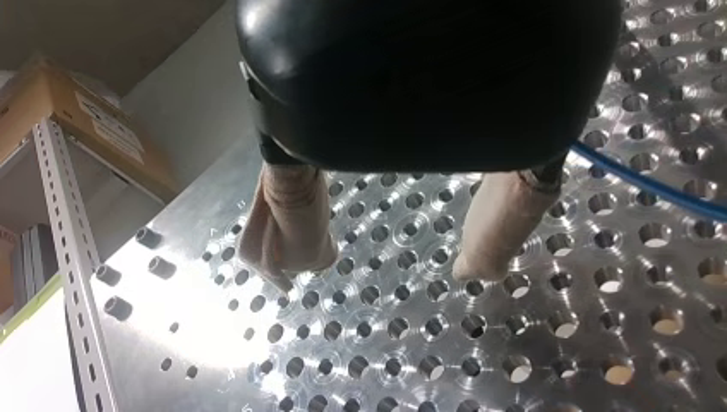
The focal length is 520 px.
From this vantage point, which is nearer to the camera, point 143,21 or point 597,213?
point 597,213

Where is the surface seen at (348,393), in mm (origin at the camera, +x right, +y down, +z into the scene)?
(-7, 61, 185)

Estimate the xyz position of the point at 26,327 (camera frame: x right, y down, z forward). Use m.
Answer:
(-0.500, 0.153, 0.761)

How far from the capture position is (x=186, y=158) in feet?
5.575

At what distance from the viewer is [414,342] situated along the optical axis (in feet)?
0.602

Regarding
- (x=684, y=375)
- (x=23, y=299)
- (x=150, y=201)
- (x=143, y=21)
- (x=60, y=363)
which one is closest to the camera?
(x=684, y=375)

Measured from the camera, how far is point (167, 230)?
29.3 cm

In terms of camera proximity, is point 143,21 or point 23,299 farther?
point 143,21

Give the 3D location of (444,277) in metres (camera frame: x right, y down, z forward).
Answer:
(0.028, 0.020, 0.192)

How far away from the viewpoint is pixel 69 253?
0.816 m

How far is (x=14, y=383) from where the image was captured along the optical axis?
701mm

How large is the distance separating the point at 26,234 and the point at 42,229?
1.86 inches

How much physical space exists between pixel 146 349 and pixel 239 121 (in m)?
1.505

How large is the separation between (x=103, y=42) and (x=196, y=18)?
15.27 inches

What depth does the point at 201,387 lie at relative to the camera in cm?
21.9

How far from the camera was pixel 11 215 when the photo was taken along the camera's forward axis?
1239mm

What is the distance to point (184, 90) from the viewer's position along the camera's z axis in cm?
198.5

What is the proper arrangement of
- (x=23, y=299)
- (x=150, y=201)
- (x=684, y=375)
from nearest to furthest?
1. (x=684, y=375)
2. (x=23, y=299)
3. (x=150, y=201)

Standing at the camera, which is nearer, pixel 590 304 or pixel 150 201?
pixel 590 304

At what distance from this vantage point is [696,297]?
14.9cm

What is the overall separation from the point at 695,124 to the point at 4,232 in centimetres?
139.7

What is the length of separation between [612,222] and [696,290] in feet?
0.108

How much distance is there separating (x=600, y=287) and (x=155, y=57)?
2380mm
